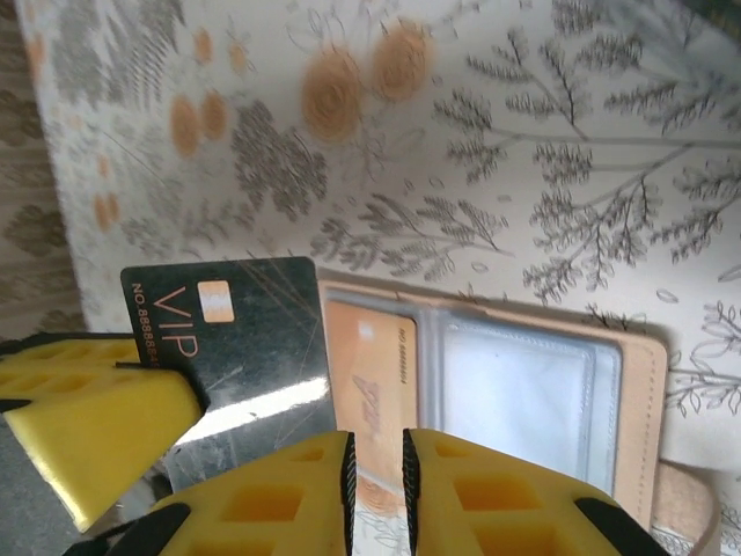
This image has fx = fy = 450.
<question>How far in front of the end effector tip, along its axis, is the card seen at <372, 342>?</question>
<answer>4.1 in.</answer>
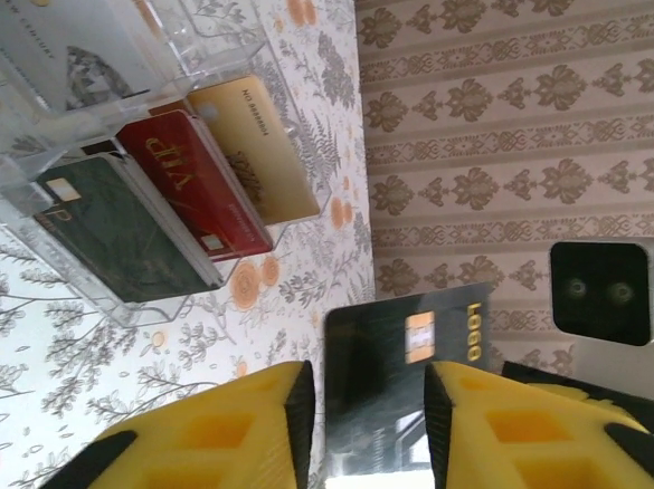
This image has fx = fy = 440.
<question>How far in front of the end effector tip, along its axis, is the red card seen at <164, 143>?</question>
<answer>4.6 in.</answer>
